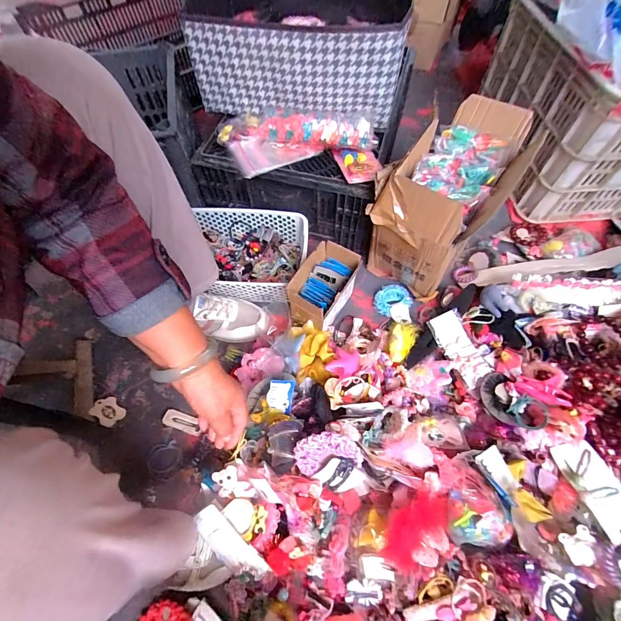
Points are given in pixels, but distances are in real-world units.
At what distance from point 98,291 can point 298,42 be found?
550mm

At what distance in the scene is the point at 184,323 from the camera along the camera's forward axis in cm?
34.0

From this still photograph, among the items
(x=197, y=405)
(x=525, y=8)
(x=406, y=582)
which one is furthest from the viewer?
(x=525, y=8)

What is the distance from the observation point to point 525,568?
16.84 inches

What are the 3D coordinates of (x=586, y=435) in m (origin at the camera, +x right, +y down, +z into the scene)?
(0.444, 0.201, 0.522)

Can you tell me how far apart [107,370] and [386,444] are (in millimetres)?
553

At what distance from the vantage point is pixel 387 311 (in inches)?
27.16

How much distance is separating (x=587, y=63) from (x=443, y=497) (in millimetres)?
825

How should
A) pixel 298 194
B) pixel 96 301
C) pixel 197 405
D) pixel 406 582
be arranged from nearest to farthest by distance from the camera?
pixel 96 301 < pixel 197 405 < pixel 406 582 < pixel 298 194

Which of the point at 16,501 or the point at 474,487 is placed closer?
the point at 16,501

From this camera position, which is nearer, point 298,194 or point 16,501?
point 16,501

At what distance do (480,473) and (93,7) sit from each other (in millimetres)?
1662

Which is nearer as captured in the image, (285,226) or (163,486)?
(163,486)

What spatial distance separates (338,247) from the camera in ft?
2.08

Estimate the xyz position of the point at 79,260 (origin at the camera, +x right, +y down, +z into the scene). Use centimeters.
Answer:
(-20.1, -4.4, 28.2)

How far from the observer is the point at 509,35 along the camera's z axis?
81.3 centimetres

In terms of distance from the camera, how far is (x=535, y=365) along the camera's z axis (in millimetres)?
562

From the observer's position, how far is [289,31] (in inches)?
21.79

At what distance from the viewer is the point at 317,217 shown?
0.73 metres

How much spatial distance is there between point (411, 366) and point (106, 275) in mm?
526

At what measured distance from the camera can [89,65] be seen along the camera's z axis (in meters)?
0.33

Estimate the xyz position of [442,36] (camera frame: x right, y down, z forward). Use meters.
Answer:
(0.468, -0.971, 1.148)

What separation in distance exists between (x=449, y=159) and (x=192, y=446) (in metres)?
0.71
